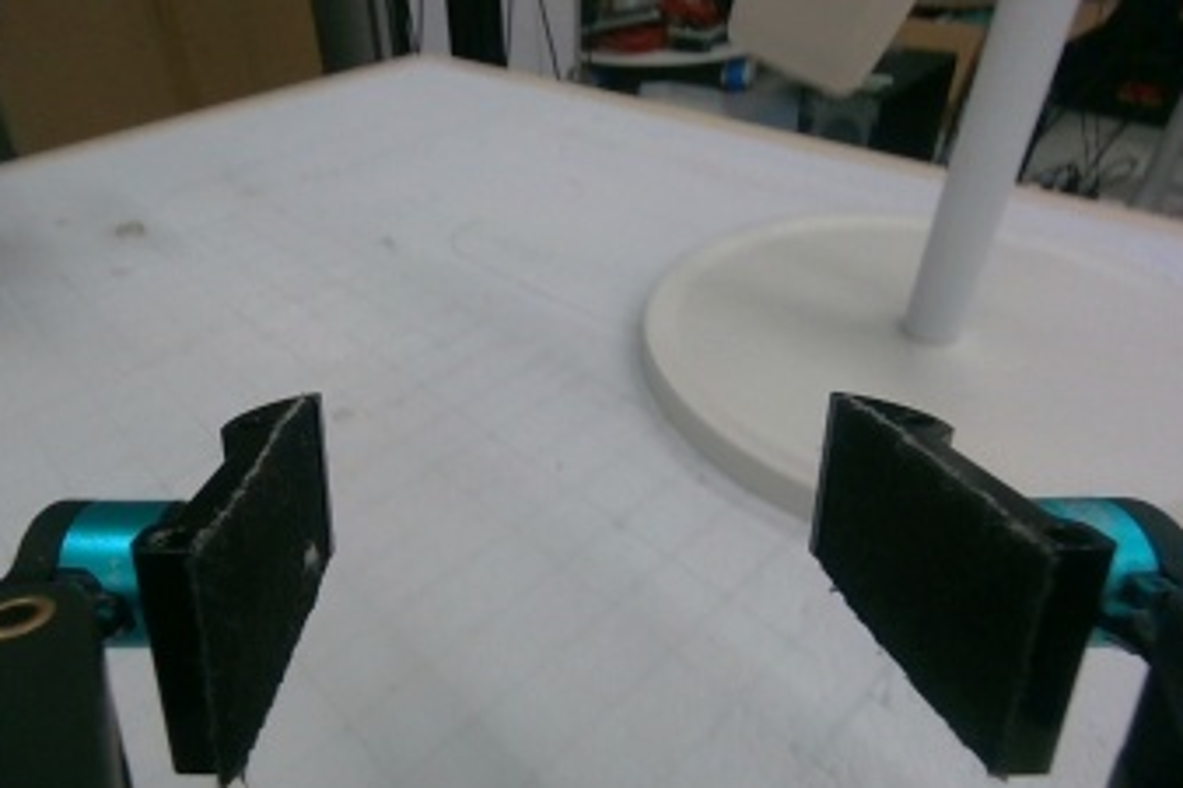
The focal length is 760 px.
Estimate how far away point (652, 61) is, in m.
2.731
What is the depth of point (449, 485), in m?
0.244
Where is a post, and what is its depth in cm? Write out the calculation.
Pixel: (978, 169)
Endpoints: (954, 154), (1017, 176)
Size in the image = √((1017 − 954)² + (176 − 154)²) = 67 px
True size ≈ 2.0 cm
Distance from the camera = focal length × true size ÷ size in the image = 760 × 2.0 ÷ 67 = 22.7 cm
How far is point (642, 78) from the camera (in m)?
2.841
